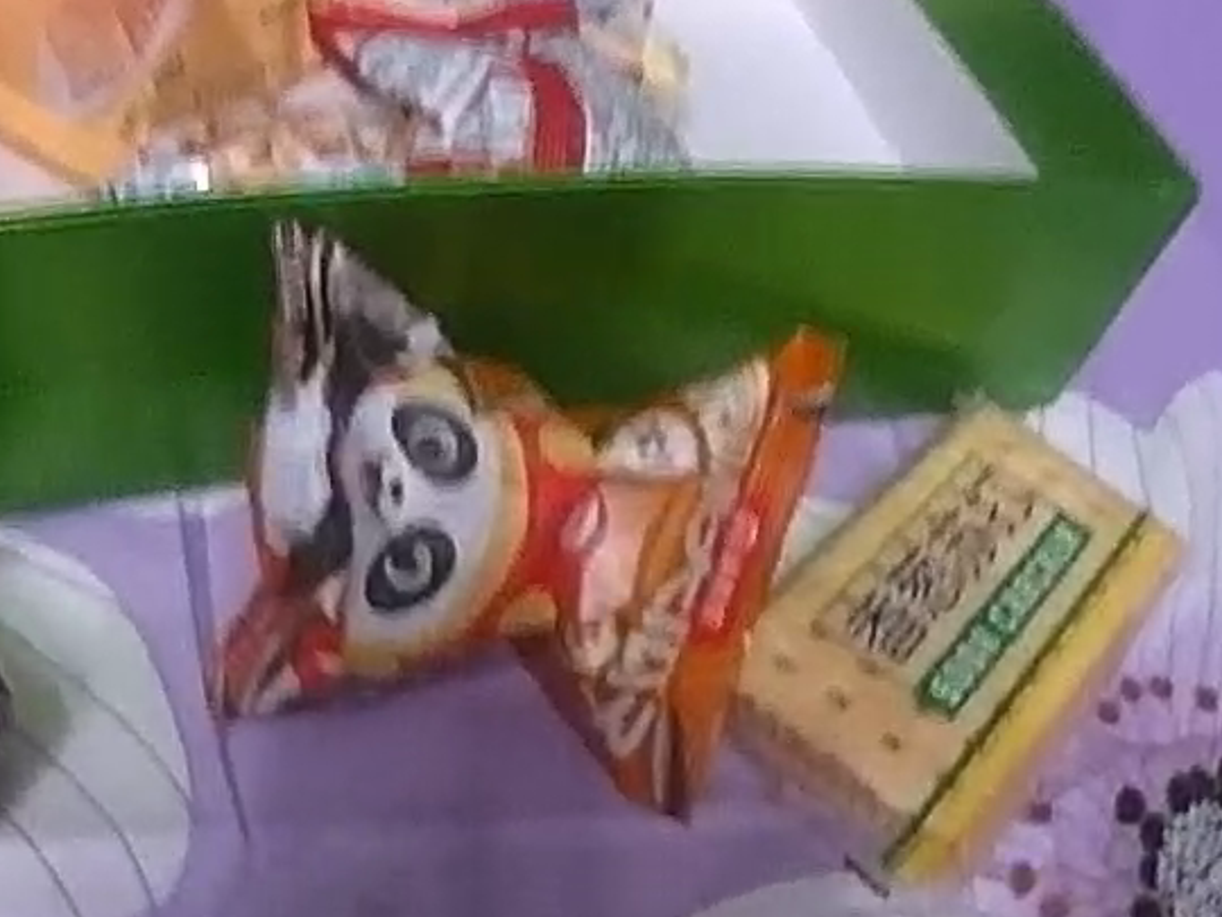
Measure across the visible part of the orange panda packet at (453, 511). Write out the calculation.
True size ~ 8.3 cm
Endpoints: (251, 469), (769, 578)
Apparent size = sqrt((769 - 251)**2 + (578 - 469)**2) = 529 px
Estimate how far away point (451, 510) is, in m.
0.192
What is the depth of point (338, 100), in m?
0.237
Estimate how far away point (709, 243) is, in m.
0.231
